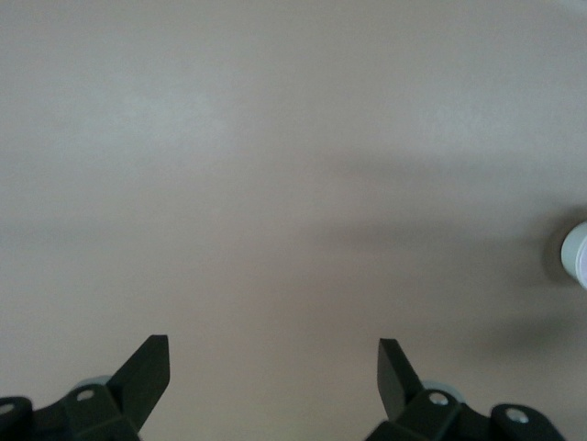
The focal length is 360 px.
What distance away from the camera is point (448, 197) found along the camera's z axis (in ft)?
1.778

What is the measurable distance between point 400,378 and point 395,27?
501 millimetres

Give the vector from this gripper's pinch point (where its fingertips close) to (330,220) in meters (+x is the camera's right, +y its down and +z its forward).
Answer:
(0.062, -0.069, 0.377)

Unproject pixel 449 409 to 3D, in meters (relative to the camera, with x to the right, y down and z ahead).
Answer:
(0.044, 0.053, 0.101)

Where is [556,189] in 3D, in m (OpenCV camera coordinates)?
(0.404, -0.054, 0.547)

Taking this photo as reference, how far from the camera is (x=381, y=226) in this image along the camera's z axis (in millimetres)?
547

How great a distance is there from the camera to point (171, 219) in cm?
53.1

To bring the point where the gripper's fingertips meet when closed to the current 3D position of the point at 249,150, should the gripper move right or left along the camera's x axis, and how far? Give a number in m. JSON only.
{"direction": "left", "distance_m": 0.058}

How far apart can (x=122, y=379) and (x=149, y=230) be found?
1.474ft

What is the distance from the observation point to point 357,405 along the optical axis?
0.611m

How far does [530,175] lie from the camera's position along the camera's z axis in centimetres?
54.0

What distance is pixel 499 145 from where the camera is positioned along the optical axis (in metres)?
0.528

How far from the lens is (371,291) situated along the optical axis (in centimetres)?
56.8

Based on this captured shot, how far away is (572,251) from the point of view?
0.538m

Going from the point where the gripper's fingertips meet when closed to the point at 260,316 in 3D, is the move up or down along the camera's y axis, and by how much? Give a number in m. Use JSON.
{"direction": "down", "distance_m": 0.085}

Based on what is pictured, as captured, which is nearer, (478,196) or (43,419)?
(43,419)

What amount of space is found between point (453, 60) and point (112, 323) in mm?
650

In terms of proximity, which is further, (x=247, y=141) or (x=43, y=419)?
(x=247, y=141)

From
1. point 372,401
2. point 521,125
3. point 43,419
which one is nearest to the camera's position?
point 43,419

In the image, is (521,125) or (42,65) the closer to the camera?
(42,65)

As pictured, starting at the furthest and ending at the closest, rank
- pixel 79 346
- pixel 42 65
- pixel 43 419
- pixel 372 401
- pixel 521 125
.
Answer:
1. pixel 372 401
2. pixel 79 346
3. pixel 521 125
4. pixel 42 65
5. pixel 43 419

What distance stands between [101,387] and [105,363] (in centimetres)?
55.8

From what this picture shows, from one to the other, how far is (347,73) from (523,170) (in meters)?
0.306

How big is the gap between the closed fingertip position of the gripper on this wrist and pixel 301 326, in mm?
425

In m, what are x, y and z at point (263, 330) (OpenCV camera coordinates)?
(-0.053, 0.171, 0.575)

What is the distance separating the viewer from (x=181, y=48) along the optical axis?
0.482m

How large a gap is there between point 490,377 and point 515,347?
0.067 meters
